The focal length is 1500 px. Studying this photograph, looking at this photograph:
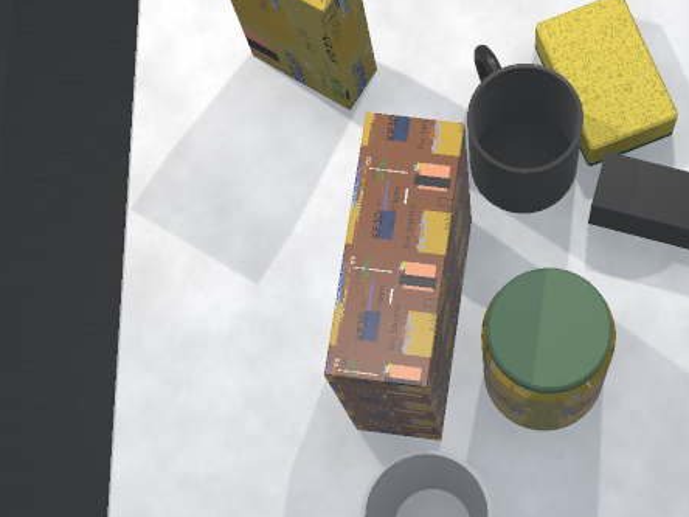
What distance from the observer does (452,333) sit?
1.059 metres

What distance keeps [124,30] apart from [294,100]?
2.809ft

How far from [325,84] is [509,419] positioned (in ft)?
0.941

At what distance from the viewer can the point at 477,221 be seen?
1.128m

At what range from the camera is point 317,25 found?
102.1 cm

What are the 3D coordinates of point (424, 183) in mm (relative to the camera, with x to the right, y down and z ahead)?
(49, -46, 920)

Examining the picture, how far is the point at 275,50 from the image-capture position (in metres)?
1.132

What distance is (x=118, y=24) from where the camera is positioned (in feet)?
6.476

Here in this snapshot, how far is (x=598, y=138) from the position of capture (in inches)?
43.02

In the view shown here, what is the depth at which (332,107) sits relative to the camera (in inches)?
45.81

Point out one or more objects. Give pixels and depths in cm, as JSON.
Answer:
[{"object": "mug", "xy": [522, 134], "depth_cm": 113.8}, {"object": "sponge", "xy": [609, 76], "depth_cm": 110.5}, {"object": "box", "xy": [297, 5], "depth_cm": 100.8}]

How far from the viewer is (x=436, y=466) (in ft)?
3.349

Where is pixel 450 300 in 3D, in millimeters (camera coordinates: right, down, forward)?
(71, 28, 1000)
